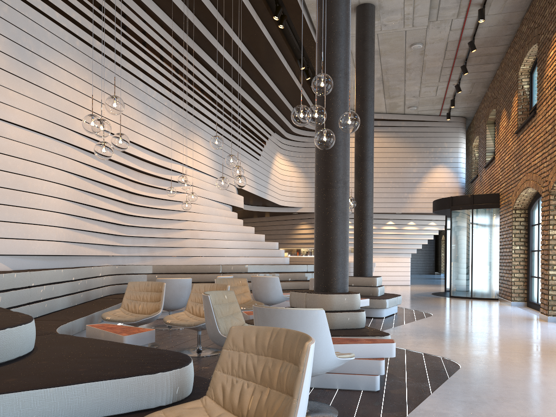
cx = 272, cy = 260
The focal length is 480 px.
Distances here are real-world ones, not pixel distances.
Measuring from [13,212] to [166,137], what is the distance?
3891 mm

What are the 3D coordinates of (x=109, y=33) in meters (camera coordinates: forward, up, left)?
(7.01, 3.31, 2.38)

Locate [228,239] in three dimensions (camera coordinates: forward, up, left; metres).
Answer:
(10.52, 0.46, 0.96)

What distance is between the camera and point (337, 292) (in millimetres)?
4973

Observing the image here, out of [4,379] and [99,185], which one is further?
[99,185]

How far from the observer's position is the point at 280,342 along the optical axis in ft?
6.96

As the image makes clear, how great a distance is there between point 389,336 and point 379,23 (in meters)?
8.01

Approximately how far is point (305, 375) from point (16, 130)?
16.2ft

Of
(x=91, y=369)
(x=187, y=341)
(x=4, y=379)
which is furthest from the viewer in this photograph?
(x=187, y=341)

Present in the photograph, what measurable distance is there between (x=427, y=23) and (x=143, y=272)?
25.6 ft

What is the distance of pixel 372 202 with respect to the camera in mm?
9370

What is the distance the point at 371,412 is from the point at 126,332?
2379 millimetres

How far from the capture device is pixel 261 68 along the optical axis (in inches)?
466

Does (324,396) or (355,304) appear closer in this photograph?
(324,396)

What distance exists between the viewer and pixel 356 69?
370 inches

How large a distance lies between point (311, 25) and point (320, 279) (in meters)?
7.43

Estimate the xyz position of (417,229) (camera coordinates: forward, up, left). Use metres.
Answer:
(18.62, 1.18, -5.66)

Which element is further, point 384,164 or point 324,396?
point 384,164

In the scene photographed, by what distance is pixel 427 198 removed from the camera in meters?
17.1

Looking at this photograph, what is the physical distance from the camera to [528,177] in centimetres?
955

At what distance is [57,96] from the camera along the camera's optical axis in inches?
233

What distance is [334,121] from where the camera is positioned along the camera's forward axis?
5.02m

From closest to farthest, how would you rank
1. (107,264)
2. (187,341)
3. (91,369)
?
1. (91,369)
2. (187,341)
3. (107,264)
